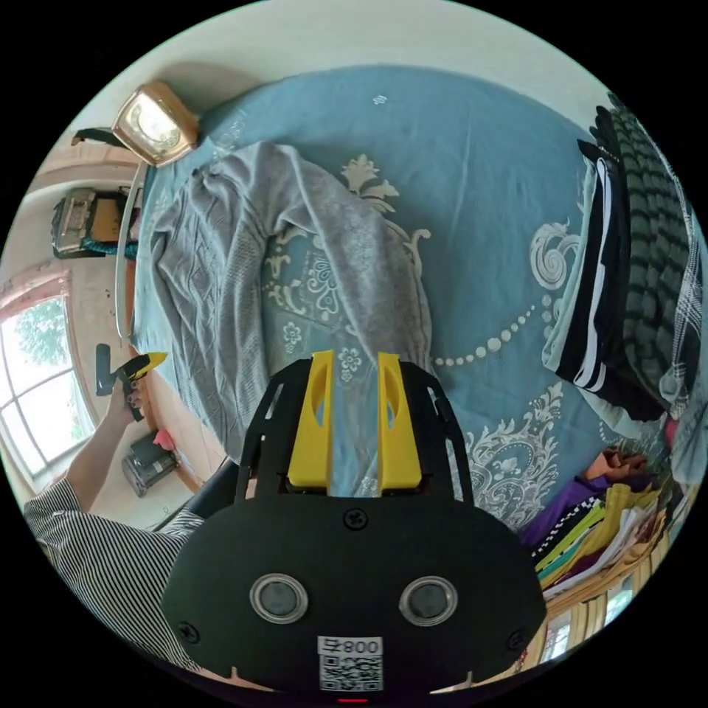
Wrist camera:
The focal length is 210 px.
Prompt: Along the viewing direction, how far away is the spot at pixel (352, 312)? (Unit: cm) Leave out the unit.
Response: 33.2

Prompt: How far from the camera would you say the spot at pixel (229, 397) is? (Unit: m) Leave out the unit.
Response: 0.534

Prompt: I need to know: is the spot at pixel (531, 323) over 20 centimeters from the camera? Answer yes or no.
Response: Yes

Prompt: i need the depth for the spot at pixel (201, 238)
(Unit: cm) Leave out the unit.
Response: 42.8

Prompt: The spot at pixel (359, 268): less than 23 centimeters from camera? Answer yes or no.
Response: No

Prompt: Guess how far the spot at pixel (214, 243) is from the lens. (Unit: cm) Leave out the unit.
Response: 41.5

